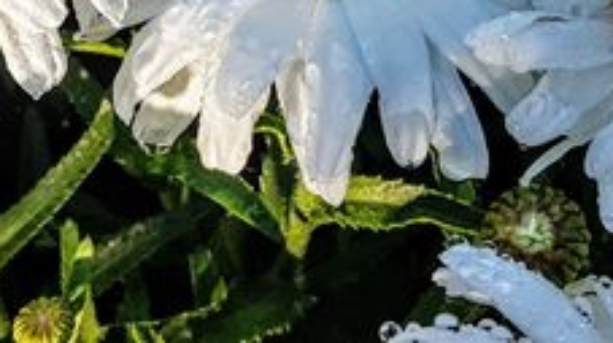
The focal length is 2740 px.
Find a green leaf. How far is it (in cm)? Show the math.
Location: (376, 209)
Edge pixels: (295, 217), (468, 203)
Span in the image = sqrt((468 - 295)^2 + (217 - 203)^2) = 174 px
Actual span ≈ 2.7 cm
Depth = focal length * actual span / span in the image = 2740 * 2.7 / 174 = 42.5 cm
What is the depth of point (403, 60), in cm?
41.1
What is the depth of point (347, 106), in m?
0.404
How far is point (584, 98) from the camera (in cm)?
40.5
